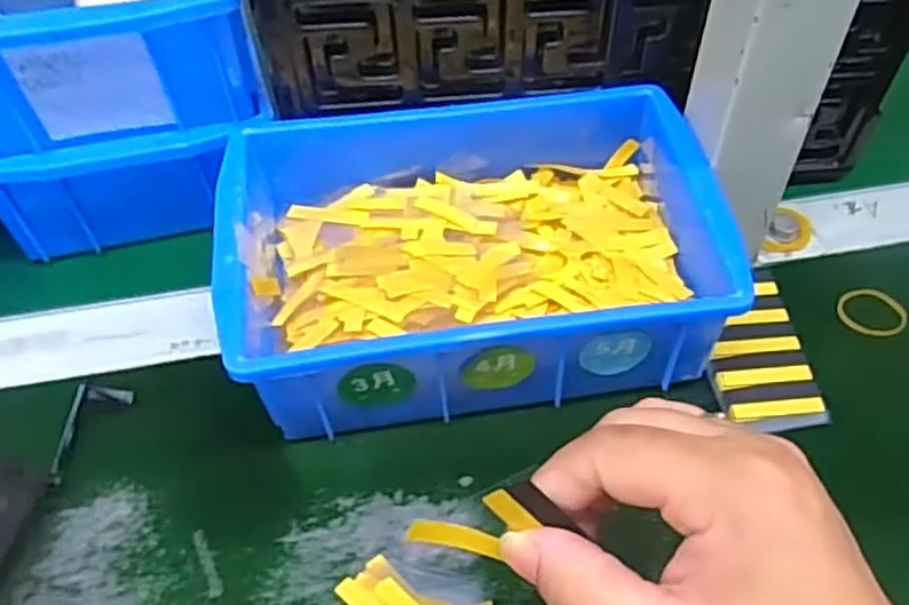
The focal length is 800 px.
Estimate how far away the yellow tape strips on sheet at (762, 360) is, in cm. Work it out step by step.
Endpoints: (756, 269), (817, 425)
Actual size ≈ 7.7 cm
Size in pixels = √((817 − 756)² + (425 − 269)²) = 168 px
Distance from the camera = focal length × actual size / size in pixels = 800 × 7.7 / 168 = 36.7 cm
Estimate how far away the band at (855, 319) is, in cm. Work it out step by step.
Endpoints: (836, 301), (908, 324)
Actual size ≈ 3.6 cm
Size in pixels = √((908 − 836)² + (324 − 301)²) = 76 px
Distance from the camera = focal length × actual size / size in pixels = 800 × 3.6 / 76 = 37.9 cm
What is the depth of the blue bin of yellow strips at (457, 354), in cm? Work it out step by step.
Endpoints: (211, 307), (742, 232)
Actual size ≈ 23.7 cm
Size in pixels = √((742 − 211)² + (307 − 232)²) = 536 px
Distance from the camera = focal length × actual size / size in pixels = 800 × 23.7 / 536 = 35.4 cm
